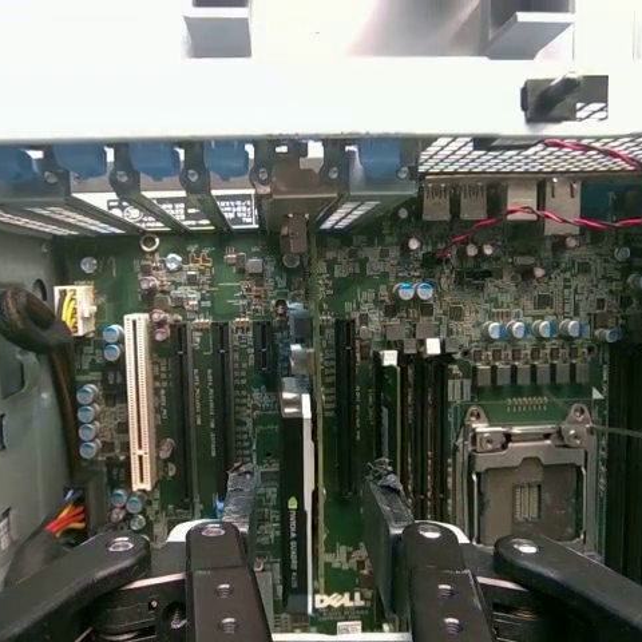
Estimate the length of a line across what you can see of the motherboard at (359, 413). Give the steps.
Real size: about 27.2 cm
Edge pixels: (82, 457), (608, 374)
Size in the image = sqrt((608 - 82)^2 + (457 - 374)^2) = 533 px
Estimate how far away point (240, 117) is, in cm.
11.2
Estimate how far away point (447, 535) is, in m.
0.104
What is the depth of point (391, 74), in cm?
11.2
